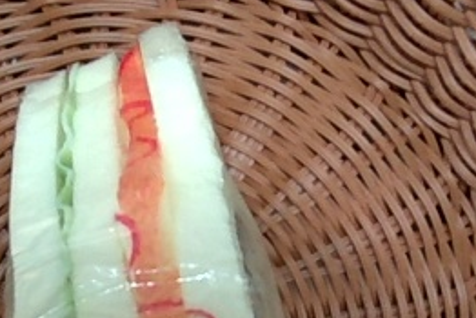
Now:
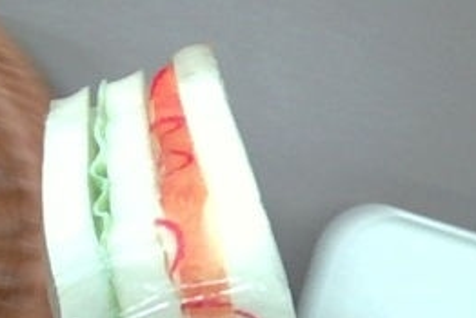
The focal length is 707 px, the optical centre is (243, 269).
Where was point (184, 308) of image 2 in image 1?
moved
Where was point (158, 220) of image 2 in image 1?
moved
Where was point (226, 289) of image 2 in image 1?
moved
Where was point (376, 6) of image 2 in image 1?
out of view
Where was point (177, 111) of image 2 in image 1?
moved
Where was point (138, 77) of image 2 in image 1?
moved
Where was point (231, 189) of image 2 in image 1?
moved
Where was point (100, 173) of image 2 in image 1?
moved
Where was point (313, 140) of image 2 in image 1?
out of view
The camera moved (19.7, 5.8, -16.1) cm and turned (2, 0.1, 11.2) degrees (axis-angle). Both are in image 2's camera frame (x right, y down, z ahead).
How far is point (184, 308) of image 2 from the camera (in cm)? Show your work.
Same point in image 1: it moved, so can't triangulate
Estimated depth: about 14.3 cm
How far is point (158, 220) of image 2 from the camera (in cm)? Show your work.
Same point in image 1: it moved, so can't triangulate
Estimated depth: about 15.3 cm
